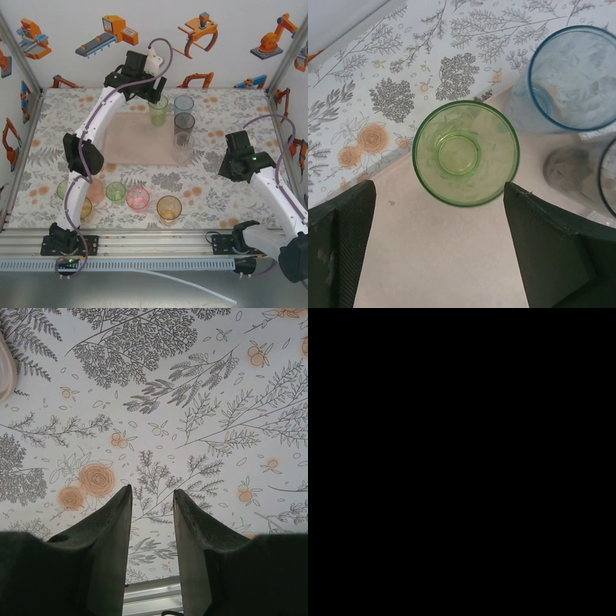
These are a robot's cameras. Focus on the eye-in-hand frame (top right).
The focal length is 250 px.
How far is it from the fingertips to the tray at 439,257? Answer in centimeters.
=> I estimate 21.8 centimeters.
